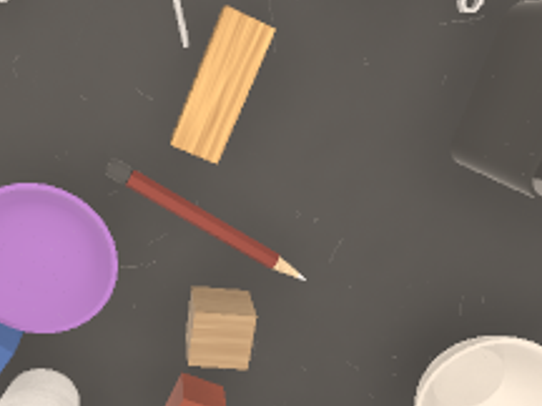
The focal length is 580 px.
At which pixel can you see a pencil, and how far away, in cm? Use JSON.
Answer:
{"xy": [196, 216], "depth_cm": 31.7}

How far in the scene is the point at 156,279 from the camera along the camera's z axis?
13.08 inches

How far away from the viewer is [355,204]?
0.341 metres

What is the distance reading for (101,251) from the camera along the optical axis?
311 millimetres

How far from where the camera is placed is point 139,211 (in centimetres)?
32.0

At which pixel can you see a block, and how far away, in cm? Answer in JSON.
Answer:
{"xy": [222, 83], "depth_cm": 29.5}

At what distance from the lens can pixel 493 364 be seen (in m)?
0.383

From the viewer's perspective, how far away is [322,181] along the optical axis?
13.15 inches

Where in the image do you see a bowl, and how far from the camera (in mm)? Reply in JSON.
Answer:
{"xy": [36, 256], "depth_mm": 312}

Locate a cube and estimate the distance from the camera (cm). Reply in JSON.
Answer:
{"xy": [219, 327], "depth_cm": 31.0}
